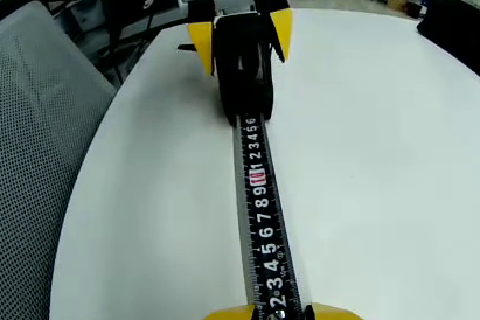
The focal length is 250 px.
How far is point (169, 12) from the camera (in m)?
0.754
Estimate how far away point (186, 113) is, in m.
0.223
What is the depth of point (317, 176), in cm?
17.5
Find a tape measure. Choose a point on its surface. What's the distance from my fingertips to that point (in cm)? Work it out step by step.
Where the fingertips would meet: pixel (282, 303), depth ~ 12.5 cm
Tape measure: pixel (268, 259), depth ~ 13.4 cm
Forward = object depth - fingertip depth = 13.4 - 12.5 = 0.9 cm
Right of the fingertips ~ -0.8 cm
Down from the fingertips ~ -2.3 cm
Straight-line distance = sqrt(forward**2 + right**2 + down**2) = sqrt(0.9**2 + (-0.8)**2 + (-2.3)**2) = 2.6 cm
